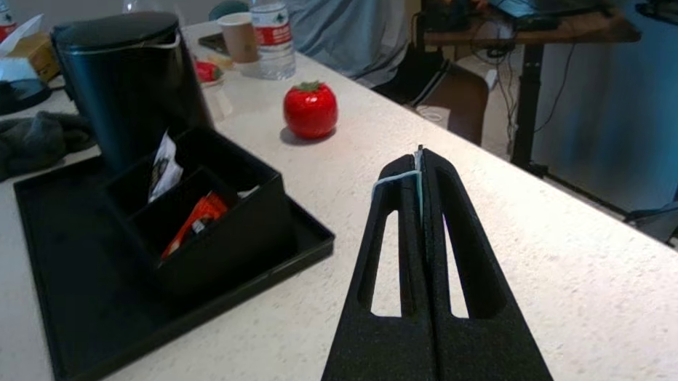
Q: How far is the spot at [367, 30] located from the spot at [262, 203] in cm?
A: 93.2 centimetres.
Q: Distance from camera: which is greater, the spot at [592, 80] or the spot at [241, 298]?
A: The spot at [592, 80].
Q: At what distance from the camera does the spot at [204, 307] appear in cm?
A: 40.0 centimetres.
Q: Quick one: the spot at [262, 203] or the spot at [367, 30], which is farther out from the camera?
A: The spot at [367, 30].
